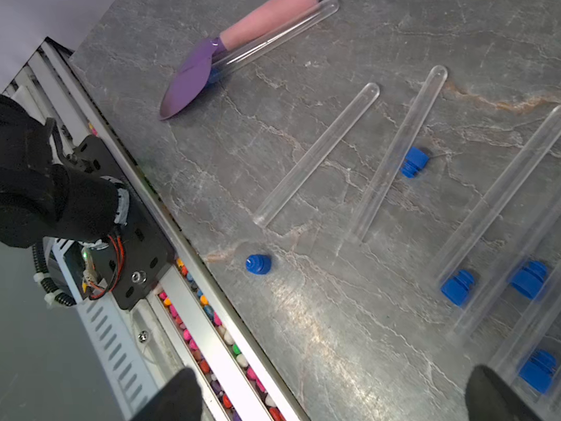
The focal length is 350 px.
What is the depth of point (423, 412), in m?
0.232
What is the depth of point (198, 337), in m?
0.304
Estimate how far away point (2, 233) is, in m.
0.266
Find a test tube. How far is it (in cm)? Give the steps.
Location: (295, 178)
Edge pixels: (256, 223), (377, 84)
Apparent size = sqrt((377 - 256)**2 + (223 - 84)**2) = 184 px
Physical size ~ 15.3 cm
Depth = focal length * physical size / apparent size = 350 * 15.3 / 184 = 29.1 cm
